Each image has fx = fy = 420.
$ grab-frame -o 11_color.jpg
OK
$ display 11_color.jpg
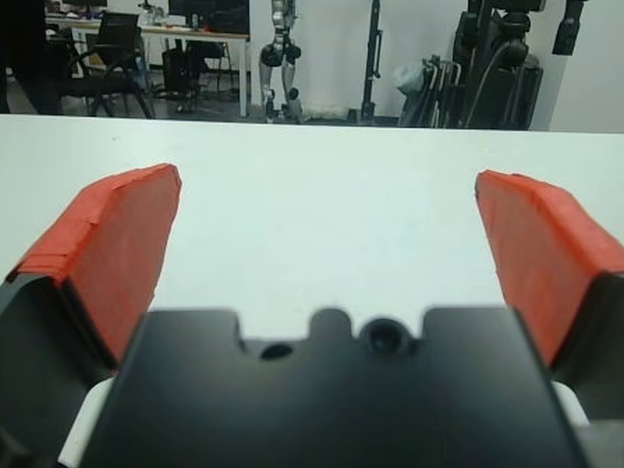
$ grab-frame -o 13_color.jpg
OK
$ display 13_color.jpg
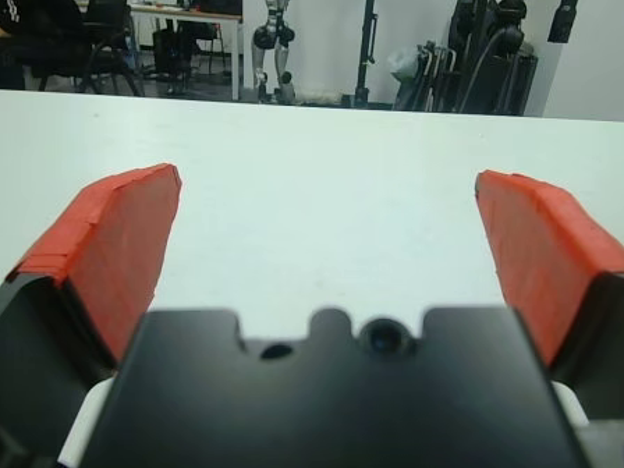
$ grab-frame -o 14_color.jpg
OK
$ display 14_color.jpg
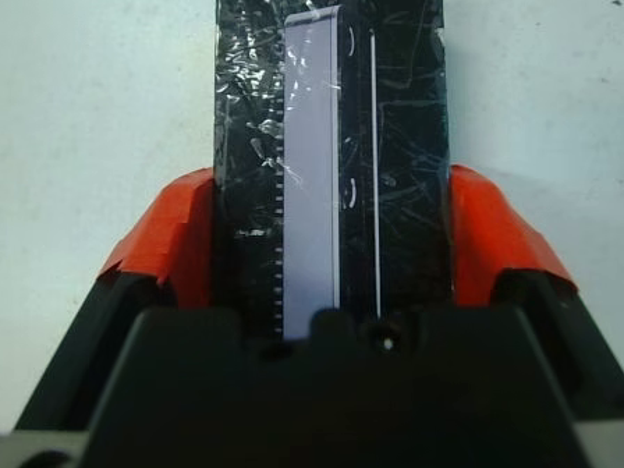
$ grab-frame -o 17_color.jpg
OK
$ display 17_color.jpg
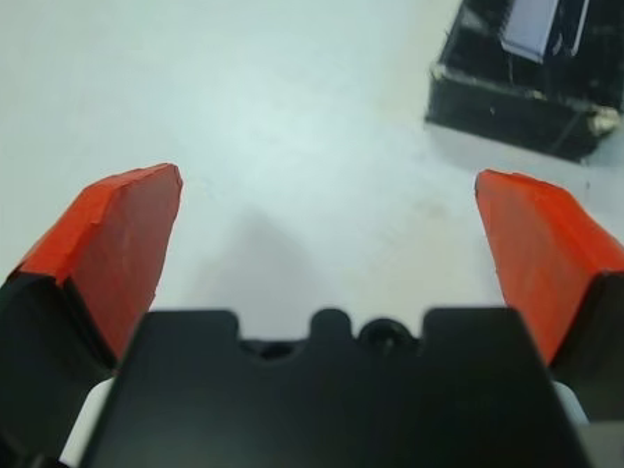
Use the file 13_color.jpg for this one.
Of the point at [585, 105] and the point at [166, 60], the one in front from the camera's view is the point at [585, 105].
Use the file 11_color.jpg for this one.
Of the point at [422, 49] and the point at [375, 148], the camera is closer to the point at [375, 148].
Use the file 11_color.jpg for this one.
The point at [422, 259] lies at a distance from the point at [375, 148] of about 36 centimeters.
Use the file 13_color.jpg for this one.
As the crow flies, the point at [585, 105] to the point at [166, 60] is 384 centimeters.
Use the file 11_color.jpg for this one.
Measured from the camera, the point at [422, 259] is 33 centimeters away.
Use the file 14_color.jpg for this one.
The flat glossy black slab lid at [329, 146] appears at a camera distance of 11 centimeters.
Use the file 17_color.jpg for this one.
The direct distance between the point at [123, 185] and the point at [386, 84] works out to 12 centimeters.
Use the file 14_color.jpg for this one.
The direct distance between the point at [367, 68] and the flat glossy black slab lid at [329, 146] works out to 2 centimeters.
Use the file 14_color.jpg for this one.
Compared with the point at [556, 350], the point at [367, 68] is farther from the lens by 4 centimeters.
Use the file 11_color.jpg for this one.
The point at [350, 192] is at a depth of 47 centimeters.
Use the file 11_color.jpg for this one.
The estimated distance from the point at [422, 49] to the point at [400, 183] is 395 centimeters.
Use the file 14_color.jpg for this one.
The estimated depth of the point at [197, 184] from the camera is 11 centimeters.
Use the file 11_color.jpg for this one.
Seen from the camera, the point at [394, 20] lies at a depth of 385 centimeters.
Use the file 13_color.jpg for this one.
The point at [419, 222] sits 37 centimeters from the camera.
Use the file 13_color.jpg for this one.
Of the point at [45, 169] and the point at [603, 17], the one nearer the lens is the point at [45, 169].
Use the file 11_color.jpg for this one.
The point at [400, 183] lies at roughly 51 centimeters from the camera.
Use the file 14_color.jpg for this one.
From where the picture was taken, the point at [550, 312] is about 7 centimeters away.
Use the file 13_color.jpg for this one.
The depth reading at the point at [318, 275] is 28 centimeters.
